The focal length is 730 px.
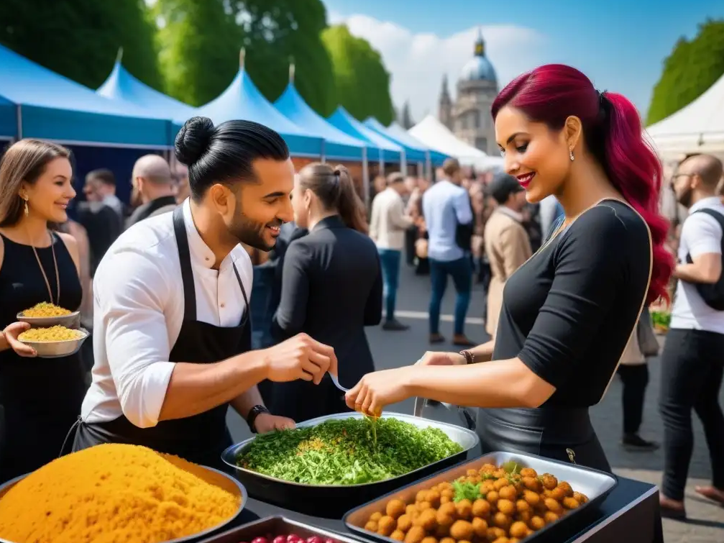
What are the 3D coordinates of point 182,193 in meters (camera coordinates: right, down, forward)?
(-1.66, -0.73, 6.74)

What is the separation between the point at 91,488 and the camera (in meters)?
1.56

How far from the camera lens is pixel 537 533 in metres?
1.55

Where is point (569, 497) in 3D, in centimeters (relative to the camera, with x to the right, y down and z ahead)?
(50, 54, 175)

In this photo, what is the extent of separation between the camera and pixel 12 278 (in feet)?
10.2

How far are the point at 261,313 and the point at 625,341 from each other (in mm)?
4308

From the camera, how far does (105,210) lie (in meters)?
7.08

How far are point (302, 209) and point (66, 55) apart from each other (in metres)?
23.5

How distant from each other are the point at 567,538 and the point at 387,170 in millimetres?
24865

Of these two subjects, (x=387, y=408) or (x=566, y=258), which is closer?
(x=566, y=258)

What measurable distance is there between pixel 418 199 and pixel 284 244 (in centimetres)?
798

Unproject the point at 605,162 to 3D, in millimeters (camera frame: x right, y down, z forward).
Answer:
(669, -299, 2007)

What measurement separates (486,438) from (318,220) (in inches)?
86.4

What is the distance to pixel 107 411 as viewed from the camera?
207cm

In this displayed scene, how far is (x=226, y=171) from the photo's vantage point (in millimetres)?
1979

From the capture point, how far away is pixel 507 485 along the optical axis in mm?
1701

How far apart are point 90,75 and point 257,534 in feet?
87.8

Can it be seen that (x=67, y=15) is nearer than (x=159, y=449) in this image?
No

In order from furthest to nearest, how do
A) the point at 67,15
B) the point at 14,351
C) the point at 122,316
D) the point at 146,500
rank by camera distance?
1. the point at 67,15
2. the point at 14,351
3. the point at 122,316
4. the point at 146,500

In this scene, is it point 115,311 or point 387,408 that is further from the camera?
point 387,408

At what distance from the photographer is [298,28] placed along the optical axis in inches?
1491

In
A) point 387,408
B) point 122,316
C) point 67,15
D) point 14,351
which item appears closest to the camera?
point 122,316

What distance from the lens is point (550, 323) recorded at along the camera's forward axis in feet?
5.75
